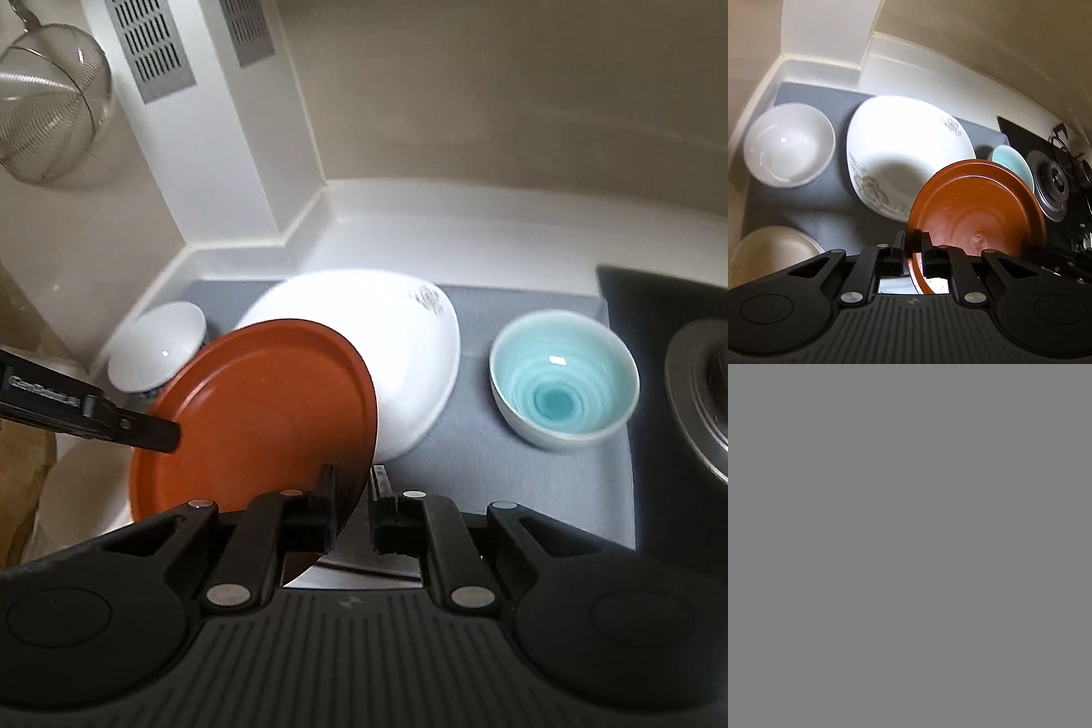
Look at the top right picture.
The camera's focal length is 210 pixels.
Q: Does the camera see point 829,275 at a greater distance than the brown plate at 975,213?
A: No
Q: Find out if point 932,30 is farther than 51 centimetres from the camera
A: No
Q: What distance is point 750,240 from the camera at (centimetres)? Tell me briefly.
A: The distance from the camera to point 750,240 is 17.2 centimetres.
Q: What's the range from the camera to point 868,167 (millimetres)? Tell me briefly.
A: The range from the camera to point 868,167 is 278 millimetres.
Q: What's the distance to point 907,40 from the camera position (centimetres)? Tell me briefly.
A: From the lens, point 907,40 is about 38.4 centimetres away.
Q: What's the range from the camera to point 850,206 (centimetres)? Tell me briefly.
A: Seen from the camera, point 850,206 lies at a depth of 26.0 centimetres.
